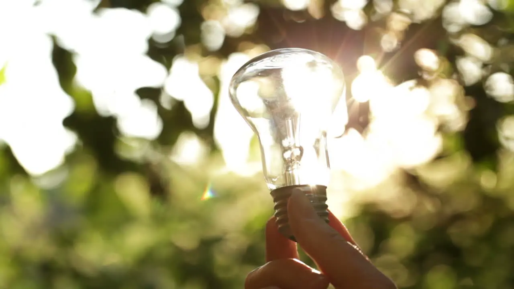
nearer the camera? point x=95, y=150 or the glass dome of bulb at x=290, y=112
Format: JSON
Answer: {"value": "glass dome of bulb at x=290, y=112"}
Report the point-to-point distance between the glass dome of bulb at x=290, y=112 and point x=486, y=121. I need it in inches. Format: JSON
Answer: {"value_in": 6.7}
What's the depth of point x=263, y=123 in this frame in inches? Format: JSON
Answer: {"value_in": 15.9}
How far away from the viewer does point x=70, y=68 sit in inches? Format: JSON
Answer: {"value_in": 18.5}
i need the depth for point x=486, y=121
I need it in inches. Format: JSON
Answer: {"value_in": 20.2}
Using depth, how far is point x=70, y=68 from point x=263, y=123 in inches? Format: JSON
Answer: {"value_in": 5.3}
